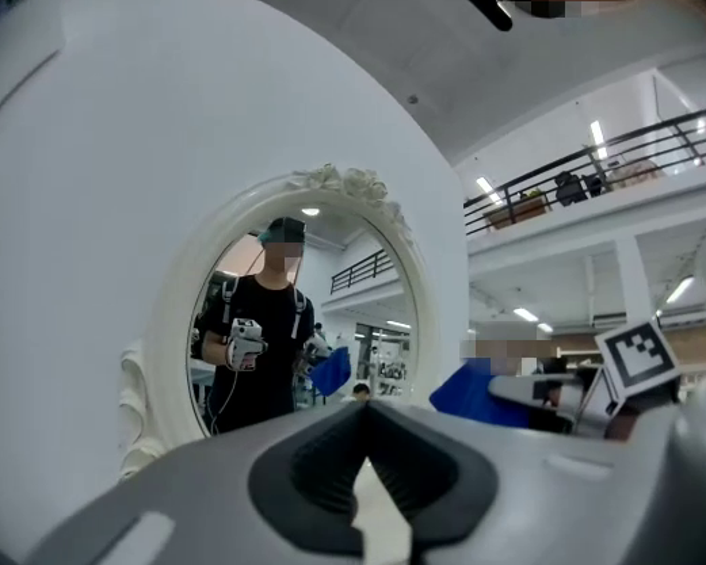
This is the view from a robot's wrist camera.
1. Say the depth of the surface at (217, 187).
287 millimeters
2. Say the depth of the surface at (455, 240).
688 millimeters
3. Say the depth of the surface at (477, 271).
2531 millimeters
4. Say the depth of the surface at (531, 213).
2142 millimeters
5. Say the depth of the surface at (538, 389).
136 millimeters
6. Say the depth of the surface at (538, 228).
1817 millimeters
